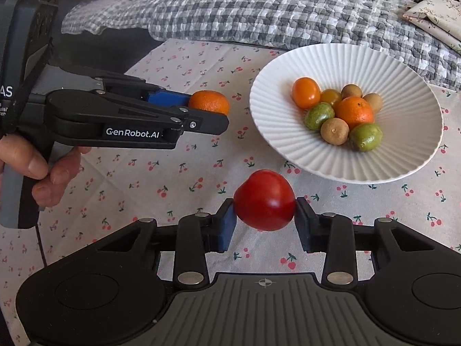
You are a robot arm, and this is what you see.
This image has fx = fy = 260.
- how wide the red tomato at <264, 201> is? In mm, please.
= 32
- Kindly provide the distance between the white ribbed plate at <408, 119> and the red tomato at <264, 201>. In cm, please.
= 21.2
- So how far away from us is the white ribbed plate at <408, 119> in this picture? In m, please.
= 0.253
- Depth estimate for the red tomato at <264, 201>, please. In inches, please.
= 4.9
